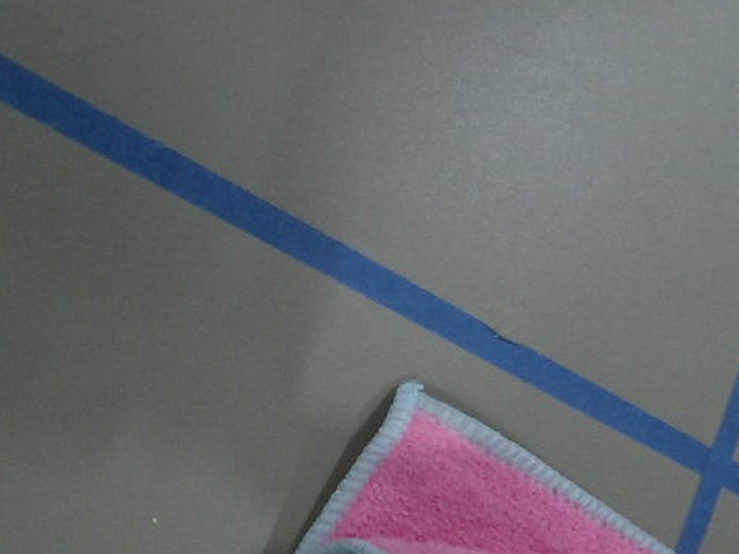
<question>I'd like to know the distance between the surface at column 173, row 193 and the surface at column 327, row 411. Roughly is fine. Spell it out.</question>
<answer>seven centimetres</answer>
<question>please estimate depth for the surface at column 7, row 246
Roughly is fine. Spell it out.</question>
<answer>eighteen centimetres</answer>
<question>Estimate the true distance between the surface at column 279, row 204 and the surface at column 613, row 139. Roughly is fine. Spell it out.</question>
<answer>eleven centimetres</answer>
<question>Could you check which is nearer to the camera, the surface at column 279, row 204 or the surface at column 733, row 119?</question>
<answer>the surface at column 279, row 204</answer>
